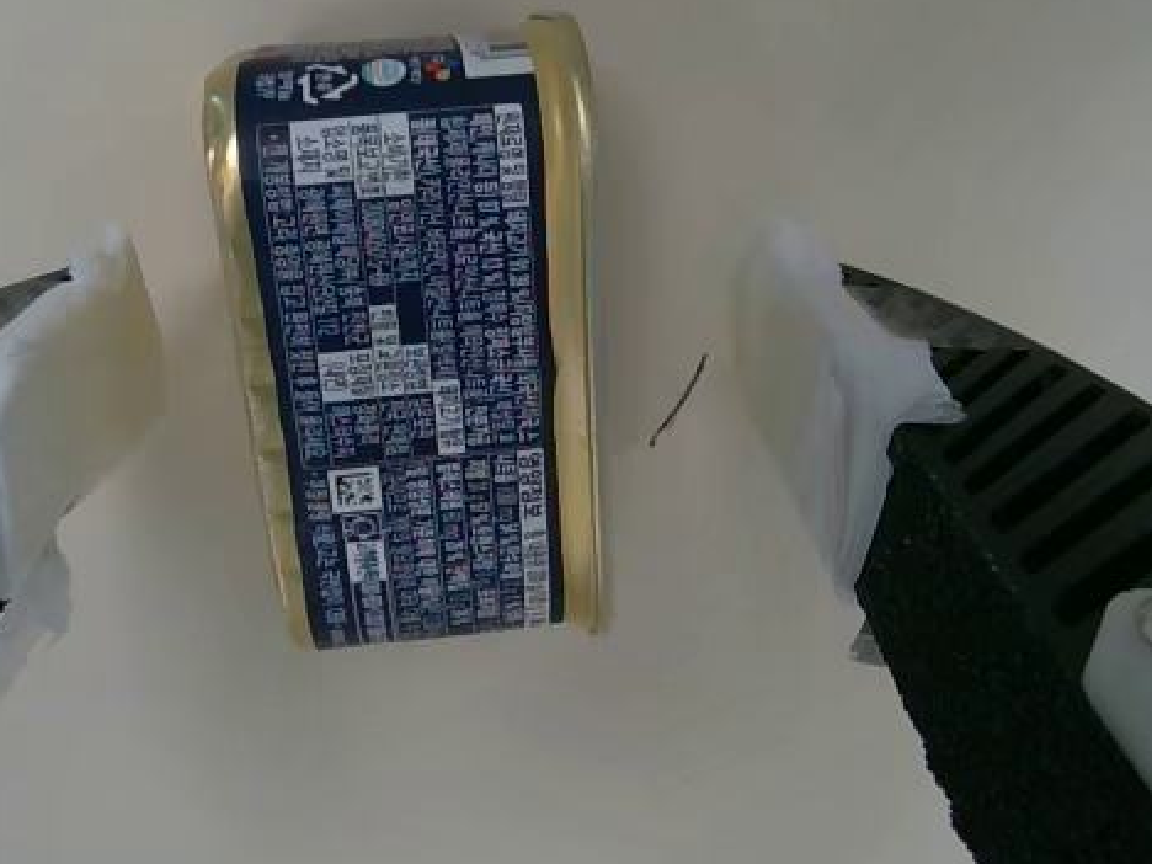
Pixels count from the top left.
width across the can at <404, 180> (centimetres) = 4.8
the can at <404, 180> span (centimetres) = 8.8
